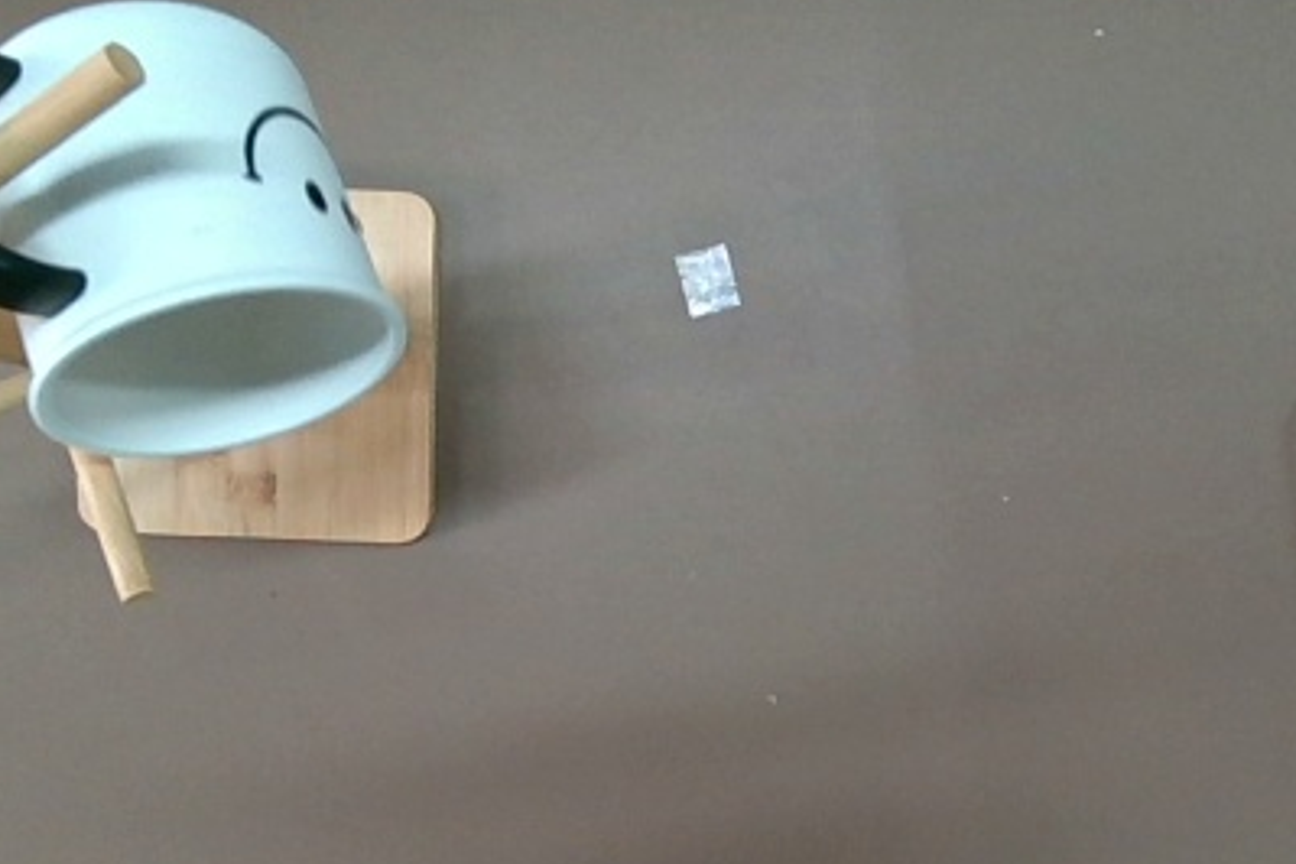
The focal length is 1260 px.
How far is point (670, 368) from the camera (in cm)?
59.2
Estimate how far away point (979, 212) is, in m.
0.592
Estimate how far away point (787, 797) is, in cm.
61.5
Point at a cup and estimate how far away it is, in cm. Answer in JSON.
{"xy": [180, 251], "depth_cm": 28.1}
